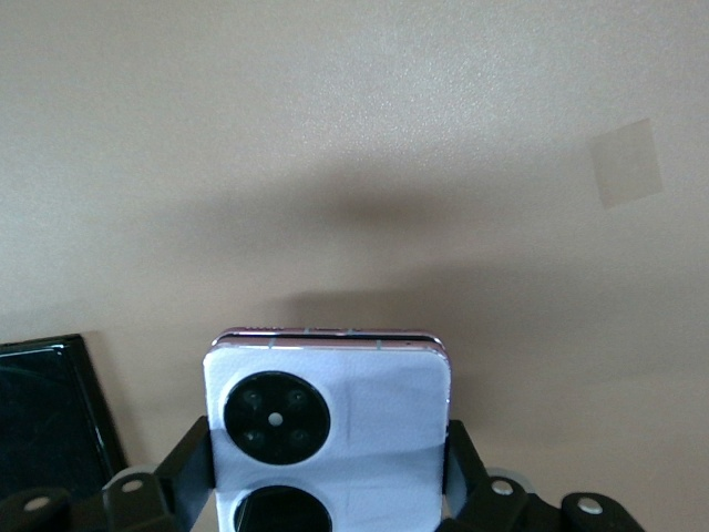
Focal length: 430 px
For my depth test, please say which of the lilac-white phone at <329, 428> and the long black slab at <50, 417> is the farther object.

long black slab

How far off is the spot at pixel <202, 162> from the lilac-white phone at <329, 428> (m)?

0.122

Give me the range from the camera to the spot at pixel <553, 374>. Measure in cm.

19.3

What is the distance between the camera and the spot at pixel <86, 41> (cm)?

17.3

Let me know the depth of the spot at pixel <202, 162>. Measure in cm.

18.2

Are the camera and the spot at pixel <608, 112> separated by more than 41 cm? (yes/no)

No

